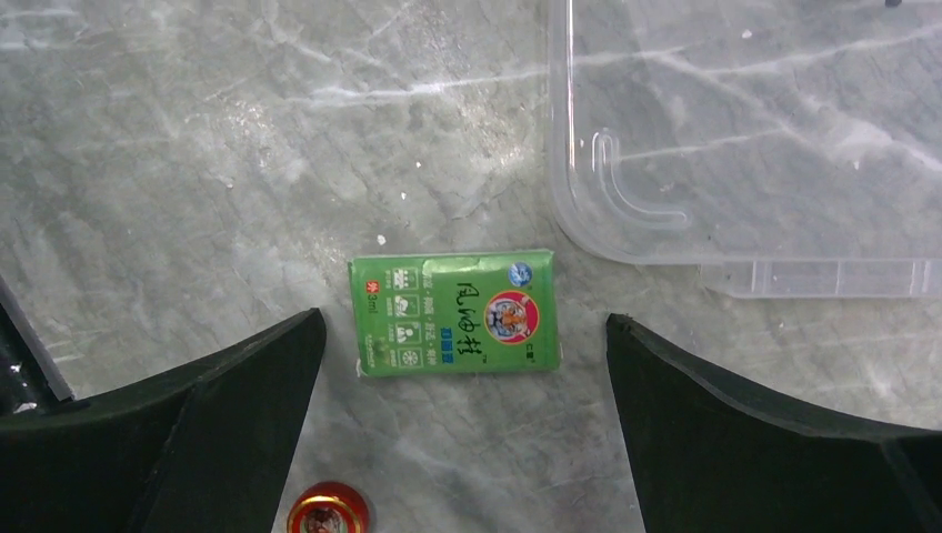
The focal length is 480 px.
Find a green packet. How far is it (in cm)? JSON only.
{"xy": [452, 311], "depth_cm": 13.4}
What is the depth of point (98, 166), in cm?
15.1
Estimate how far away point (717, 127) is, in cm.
14.5
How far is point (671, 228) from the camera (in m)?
0.15
